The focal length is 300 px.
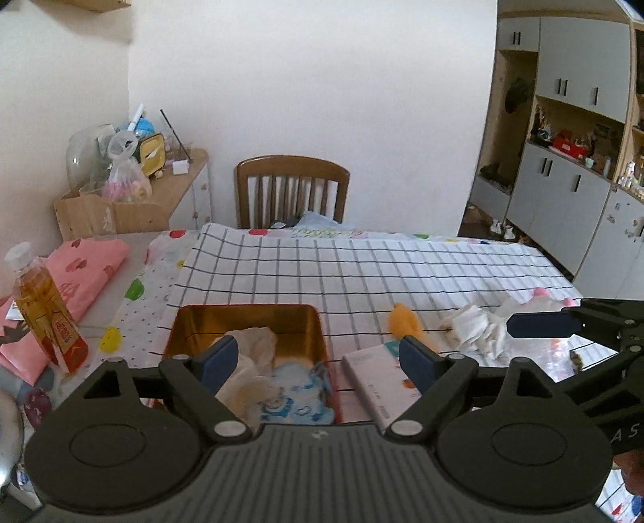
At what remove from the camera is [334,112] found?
112.5cm

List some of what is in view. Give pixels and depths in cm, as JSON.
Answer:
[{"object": "checked tablecloth", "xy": [362, 274], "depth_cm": 55.9}, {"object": "folded pink heart-print cloth", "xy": [88, 265], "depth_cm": 47.0}, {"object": "low cabinet", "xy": [185, 188], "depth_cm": 81.8}, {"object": "orange soft toy", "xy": [404, 322], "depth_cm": 41.5}, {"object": "wooden chair", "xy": [291, 188], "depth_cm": 123.6}, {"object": "white booklet", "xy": [378, 378], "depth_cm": 34.0}]

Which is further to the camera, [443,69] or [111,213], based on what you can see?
[443,69]

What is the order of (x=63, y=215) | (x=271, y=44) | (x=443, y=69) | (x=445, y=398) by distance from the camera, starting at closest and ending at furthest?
(x=445, y=398)
(x=63, y=215)
(x=271, y=44)
(x=443, y=69)

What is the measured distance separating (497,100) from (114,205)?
11.244 feet

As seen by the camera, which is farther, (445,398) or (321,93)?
(321,93)

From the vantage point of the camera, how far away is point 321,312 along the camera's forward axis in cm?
46.6

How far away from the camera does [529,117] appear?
86.31 inches

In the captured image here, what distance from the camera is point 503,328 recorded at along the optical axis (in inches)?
15.54

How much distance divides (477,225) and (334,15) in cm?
239.9

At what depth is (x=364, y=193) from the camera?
1.348 m

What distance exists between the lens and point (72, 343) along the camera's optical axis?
0.979 feet

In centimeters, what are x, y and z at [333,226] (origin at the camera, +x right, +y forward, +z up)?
(5.7, 116.7, 16.2)

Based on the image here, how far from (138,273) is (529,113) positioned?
334.8 centimetres

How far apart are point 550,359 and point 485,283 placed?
0.243 meters

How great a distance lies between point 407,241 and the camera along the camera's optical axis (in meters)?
0.678

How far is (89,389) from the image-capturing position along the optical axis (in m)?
0.067

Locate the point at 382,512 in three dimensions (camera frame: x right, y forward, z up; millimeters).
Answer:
(10, 36, -39)
